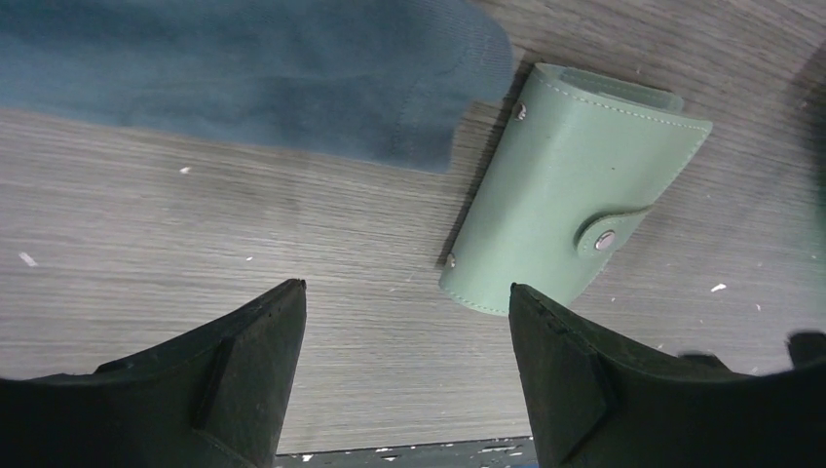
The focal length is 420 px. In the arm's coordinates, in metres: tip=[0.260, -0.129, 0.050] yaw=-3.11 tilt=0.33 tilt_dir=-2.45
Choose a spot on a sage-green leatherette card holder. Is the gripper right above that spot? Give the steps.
Sage-green leatherette card holder: pixel (600, 141)
Spot straight below the gripper: (383, 223)
Error right in the picture: about 0.072 m
Error up in the picture: about 0.043 m
Picture right, in the arm's axes = (cos(yaw), sin(yaw)) = (cos(-3.11), sin(-3.11)) = (-1.000, -0.032)
Picture up, in the arm's axes = (-sin(yaw), cos(yaw)) = (0.032, -1.000)
Move = error right * picture right + error up * picture up = 0.072 * (-1.000, -0.032) + 0.043 * (0.032, -1.000) = (-0.071, -0.045) m
New position = tip + move = (0.260, -0.129) + (-0.071, -0.045) = (0.189, -0.174) m
Length of the move = sqrt((-0.071)^2 + (-0.045)^2) = 0.084 m
Lined up (within 0.02 m)? 0.084 >= 0.02, so no
